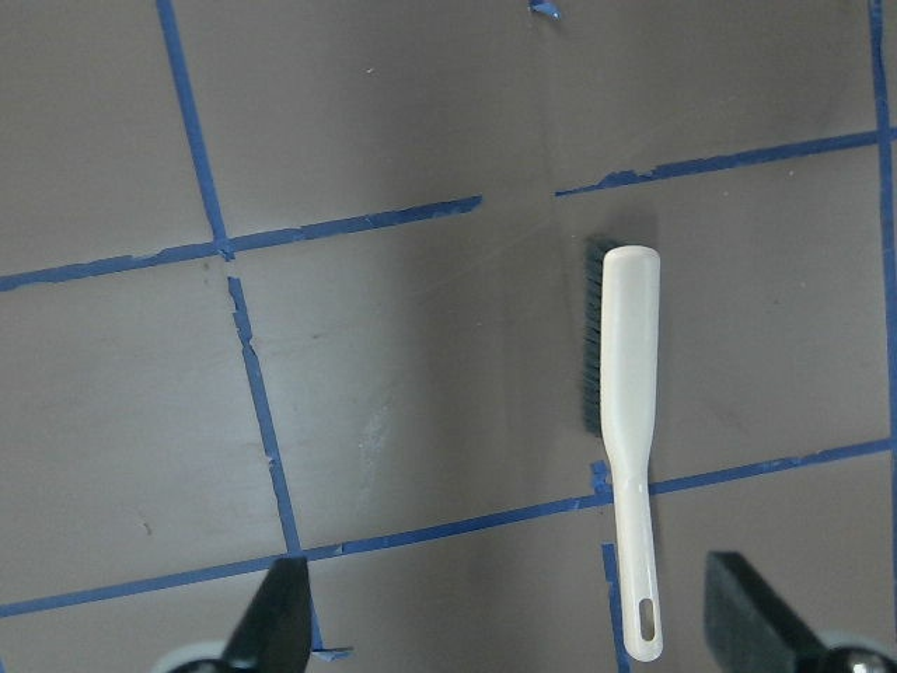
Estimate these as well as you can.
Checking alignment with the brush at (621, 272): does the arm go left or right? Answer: Right, as far as I can tell.
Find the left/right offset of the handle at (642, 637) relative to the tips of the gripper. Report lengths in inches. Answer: I'd say 4.4 in right.
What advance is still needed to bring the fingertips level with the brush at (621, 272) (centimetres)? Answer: 27.5 cm or so.
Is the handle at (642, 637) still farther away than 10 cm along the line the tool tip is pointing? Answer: Yes.
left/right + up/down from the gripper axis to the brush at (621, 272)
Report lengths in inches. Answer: Move 3.8 in right and 2.8 in up.
